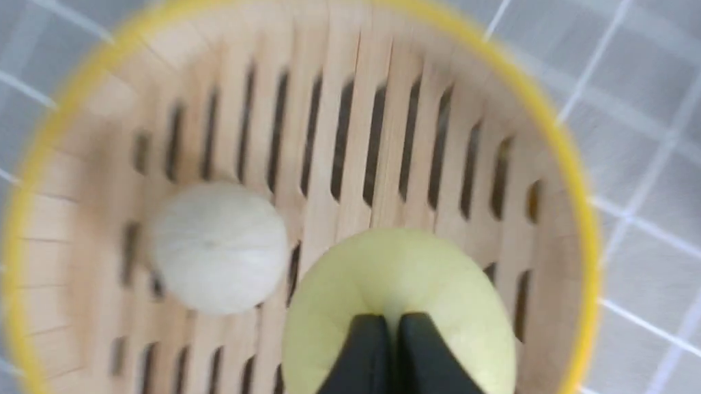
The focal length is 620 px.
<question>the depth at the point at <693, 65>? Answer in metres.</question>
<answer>Close to 0.298 m.</answer>
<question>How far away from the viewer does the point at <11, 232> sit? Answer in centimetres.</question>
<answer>It's 25.5 cm away.</answer>
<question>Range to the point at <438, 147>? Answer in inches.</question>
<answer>The camera is 10.8 in from the point at <438, 147>.</answer>
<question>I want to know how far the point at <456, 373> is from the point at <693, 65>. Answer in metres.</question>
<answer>My estimate is 0.272 m.</answer>
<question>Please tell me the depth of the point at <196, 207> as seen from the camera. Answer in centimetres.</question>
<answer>Estimated at 27.0 cm.</answer>
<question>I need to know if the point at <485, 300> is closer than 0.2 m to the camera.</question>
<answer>Yes.</answer>
